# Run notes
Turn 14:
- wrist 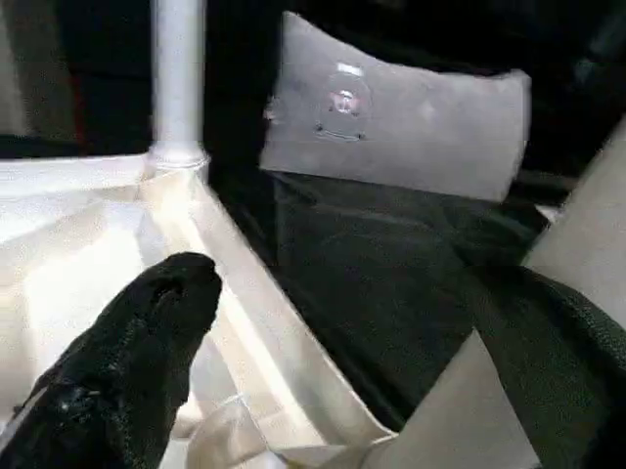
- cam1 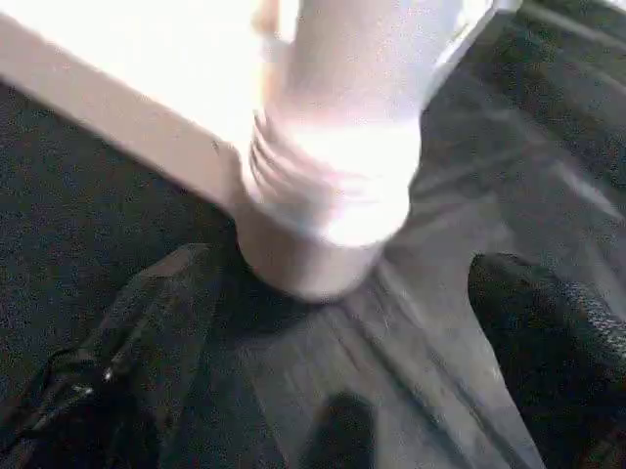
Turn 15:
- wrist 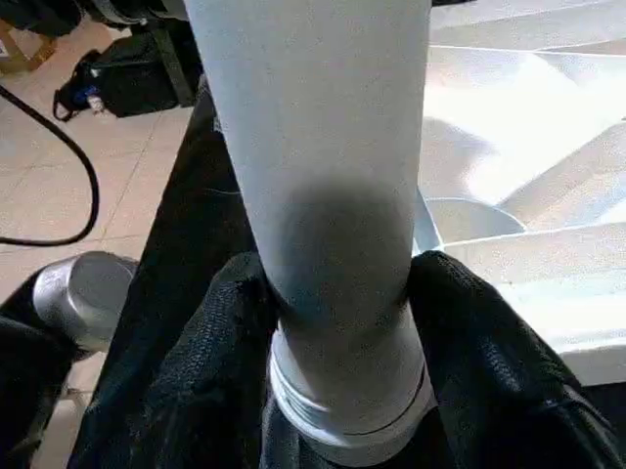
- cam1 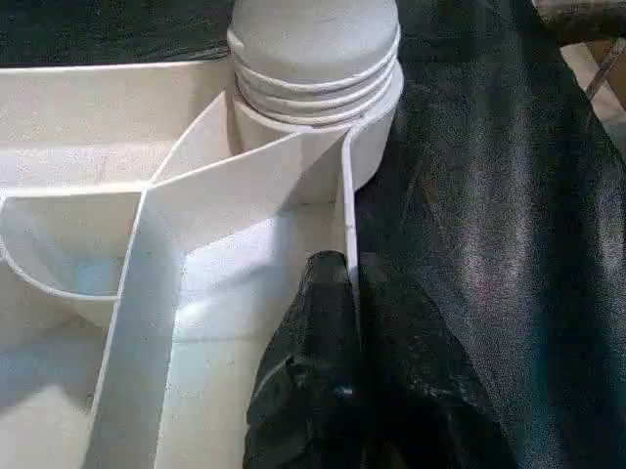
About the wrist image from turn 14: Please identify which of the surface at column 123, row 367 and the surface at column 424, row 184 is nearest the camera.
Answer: Between the surface at column 123, row 367 and the surface at column 424, row 184, the one more in the foreground is the surface at column 123, row 367.
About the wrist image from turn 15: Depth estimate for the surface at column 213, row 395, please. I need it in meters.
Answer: Along the camera's viewing axis, the surface at column 213, row 395 is 0.065 m out.
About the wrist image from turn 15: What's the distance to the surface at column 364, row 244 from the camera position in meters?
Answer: The distance between the camera and the surface at column 364, row 244 comes out to 0.078 m.
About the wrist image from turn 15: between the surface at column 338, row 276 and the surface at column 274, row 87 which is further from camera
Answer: Of the pair the surface at column 338, row 276 and the surface at column 274, row 87, the one farther out is the surface at column 338, row 276.
